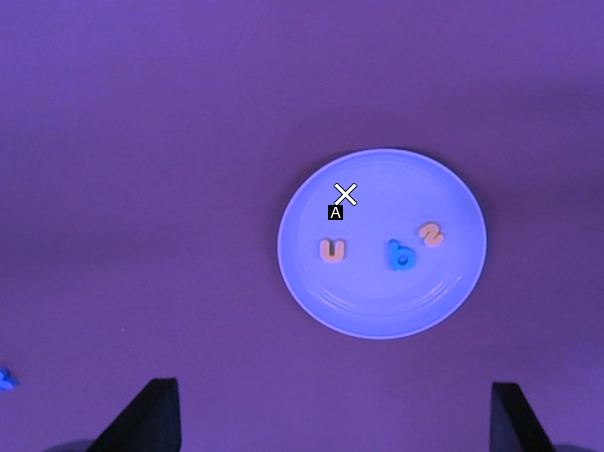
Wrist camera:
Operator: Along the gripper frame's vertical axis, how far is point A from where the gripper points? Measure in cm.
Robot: 3 cm up in the tool frame.
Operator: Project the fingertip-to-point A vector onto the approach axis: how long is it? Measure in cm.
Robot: Roughly 34 cm ahead of the tips.
